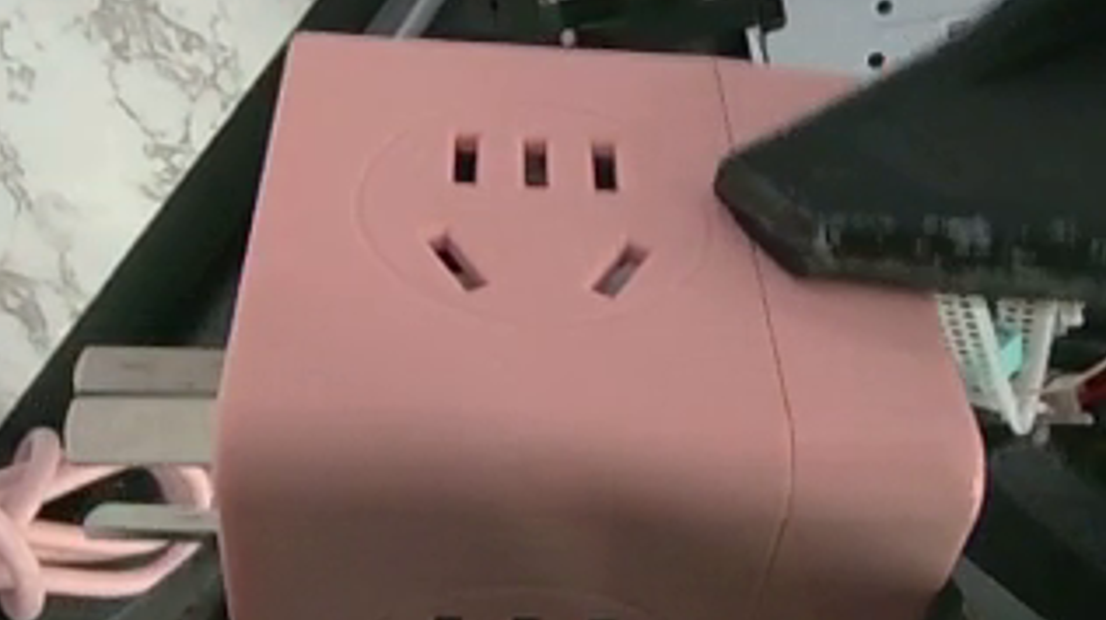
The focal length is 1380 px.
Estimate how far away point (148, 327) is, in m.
0.44
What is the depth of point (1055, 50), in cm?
13.4
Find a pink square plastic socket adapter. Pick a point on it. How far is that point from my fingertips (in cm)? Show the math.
Where the fingertips would meet: at (579, 527), depth ≈ 14.9 cm
Pink square plastic socket adapter: at (600, 506), depth ≈ 10.4 cm
Ahead = object depth − fingertip depth = 10.4 − 14.9 = -4.5 cm
Right of the fingertips ≈ 0.2 cm
Down from the fingertips ≈ -0.7 cm
Total distance = √(ahead² + right² + down²) = √((-4.5)² + 0.2² + (-0.7)²) = 4.6 cm
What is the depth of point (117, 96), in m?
0.43
